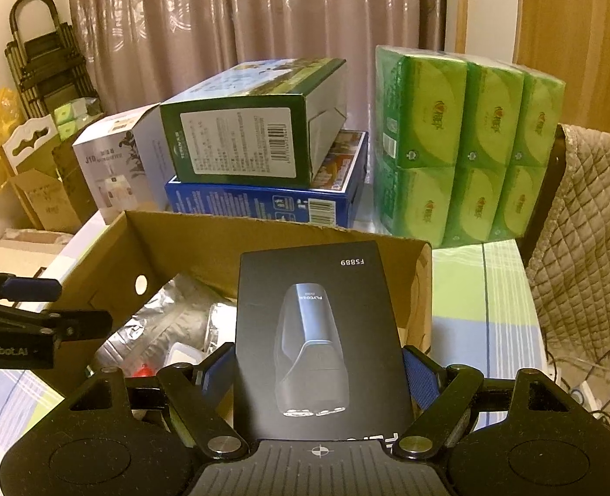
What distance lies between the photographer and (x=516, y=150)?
1.134 ft

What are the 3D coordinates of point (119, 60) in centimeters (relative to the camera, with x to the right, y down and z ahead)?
(-98.5, -100.7, 131.1)

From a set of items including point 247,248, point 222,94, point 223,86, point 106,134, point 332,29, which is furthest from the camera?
point 332,29

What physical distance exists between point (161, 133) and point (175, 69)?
43.72 inches

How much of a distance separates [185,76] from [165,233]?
1.355 metres

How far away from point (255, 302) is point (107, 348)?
24.4 centimetres

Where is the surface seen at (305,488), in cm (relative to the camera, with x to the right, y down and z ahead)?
(0.0, 3.9, 4.3)

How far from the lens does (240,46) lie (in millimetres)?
1160

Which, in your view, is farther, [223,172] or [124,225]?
[223,172]

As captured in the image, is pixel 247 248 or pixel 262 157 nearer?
pixel 247 248

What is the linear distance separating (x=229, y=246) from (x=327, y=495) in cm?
30.1

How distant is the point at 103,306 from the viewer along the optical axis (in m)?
0.311

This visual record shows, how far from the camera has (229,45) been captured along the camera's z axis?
1.170 m

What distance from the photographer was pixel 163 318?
1.030 feet

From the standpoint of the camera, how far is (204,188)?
443mm

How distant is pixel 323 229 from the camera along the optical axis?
283 mm

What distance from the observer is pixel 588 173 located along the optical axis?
0.375 metres

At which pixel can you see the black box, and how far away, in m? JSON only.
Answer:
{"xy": [320, 319], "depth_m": 0.136}
